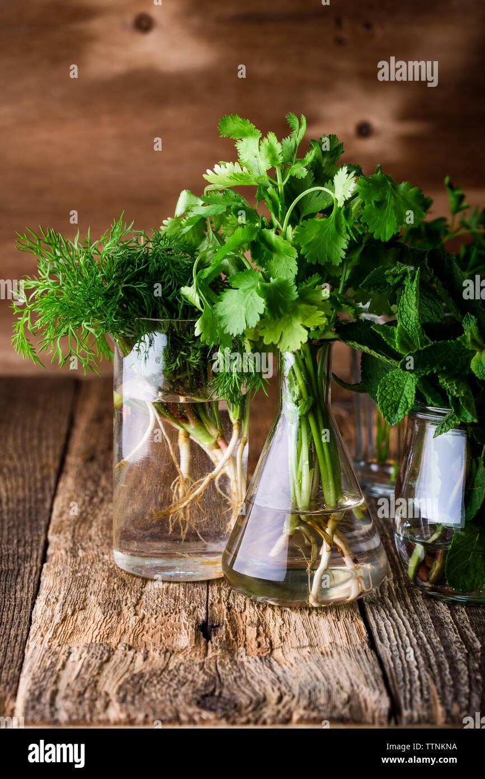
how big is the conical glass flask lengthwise 151 mm
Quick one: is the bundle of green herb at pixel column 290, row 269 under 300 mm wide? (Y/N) Y
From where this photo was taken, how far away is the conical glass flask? 665 mm
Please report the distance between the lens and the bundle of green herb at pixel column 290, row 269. 615 mm
